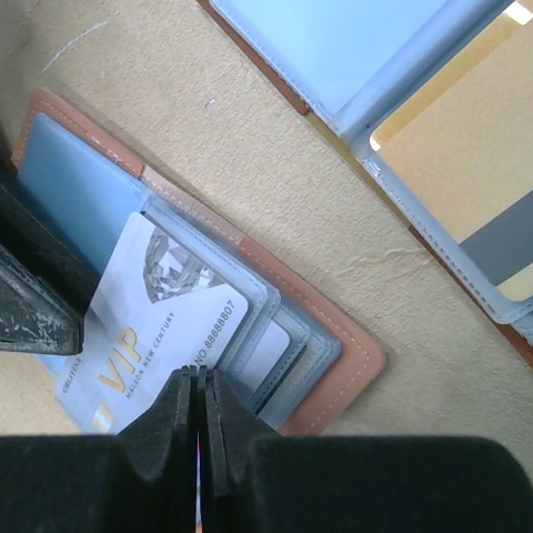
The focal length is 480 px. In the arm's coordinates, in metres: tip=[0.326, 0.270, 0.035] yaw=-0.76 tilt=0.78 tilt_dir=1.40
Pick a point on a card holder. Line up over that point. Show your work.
Card holder: at (351, 369)
Going straight down, the gripper lands at: (206, 353)
Gap right in the picture: about 0.041 m
Gap up in the picture: about -0.004 m
Picture right, in the arm's axes = (cos(yaw), sin(yaw)) = (cos(-0.76), sin(-0.76)) = (0.725, -0.689)
Picture up, in the arm's axes = (-sin(yaw), cos(yaw)) = (0.689, 0.725)
Move = gap right * picture right + gap up * picture up = 0.041 * (0.725, -0.689) + (-0.004) * (0.689, 0.725) = (0.027, -0.031) m
Goal = tip + move = (0.326, 0.270) + (0.027, -0.031) = (0.353, 0.239) m
Distance to move = sqrt(0.027^2 + (-0.031)^2) = 0.041 m
Lined up to begin with (within 0.02 m)? 0.041 >= 0.02, so no
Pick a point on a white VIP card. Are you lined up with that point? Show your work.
White VIP card: at (166, 315)
Going straight down, the gripper lands at: (206, 353)
Gap right in the picture: about -0.016 m
Gap up in the picture: about 0.010 m
Picture right, in the arm's axes = (cos(yaw), sin(yaw)) = (cos(-0.76), sin(-0.76)) = (0.725, -0.689)
Picture up, in the arm's axes = (-sin(yaw), cos(yaw)) = (0.689, 0.725)
Move = gap right * picture right + gap up * picture up = -0.016 * (0.725, -0.689) + 0.010 * (0.689, 0.725) = (-0.005, 0.018) m
Goal = tip + move = (0.326, 0.270) + (-0.005, 0.018) = (0.321, 0.288) m
Distance to move = sqrt((-0.005)^2 + 0.018^2) = 0.019 m
Lined up (within 0.02 m)? 0.019 < 0.02, so yes
